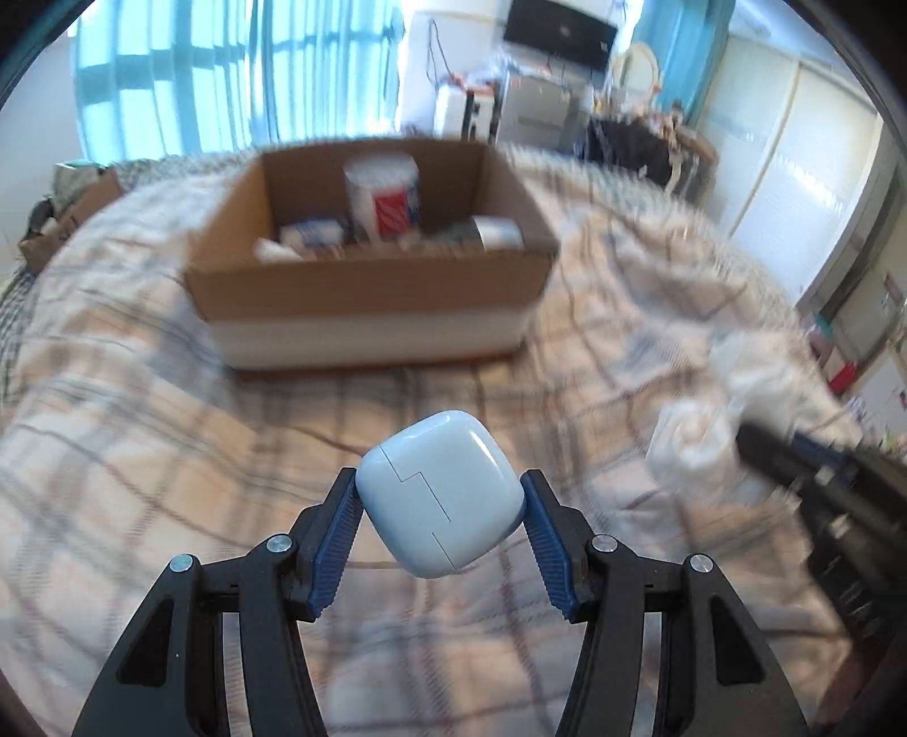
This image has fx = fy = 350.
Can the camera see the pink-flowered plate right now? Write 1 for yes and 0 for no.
0
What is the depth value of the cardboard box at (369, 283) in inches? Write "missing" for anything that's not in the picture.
7.0 inches
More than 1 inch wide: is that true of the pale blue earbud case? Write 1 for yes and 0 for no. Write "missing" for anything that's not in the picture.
1
